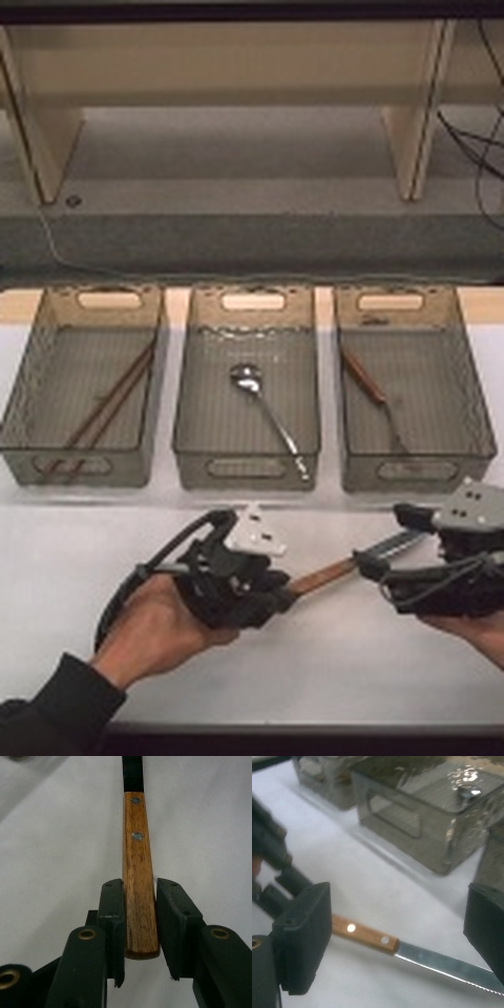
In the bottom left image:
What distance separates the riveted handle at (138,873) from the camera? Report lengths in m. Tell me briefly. About 0.095 m.
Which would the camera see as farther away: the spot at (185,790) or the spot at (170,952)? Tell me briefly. It would be the spot at (185,790).
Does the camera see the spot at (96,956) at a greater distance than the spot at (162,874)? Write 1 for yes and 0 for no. 0
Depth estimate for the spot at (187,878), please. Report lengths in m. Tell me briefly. Roughly 0.149 m.
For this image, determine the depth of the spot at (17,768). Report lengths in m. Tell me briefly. Its depth is about 0.171 m.
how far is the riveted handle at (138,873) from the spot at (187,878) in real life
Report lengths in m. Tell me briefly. Looks like 0.064 m.
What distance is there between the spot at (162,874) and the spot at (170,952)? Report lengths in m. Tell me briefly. 0.078 m
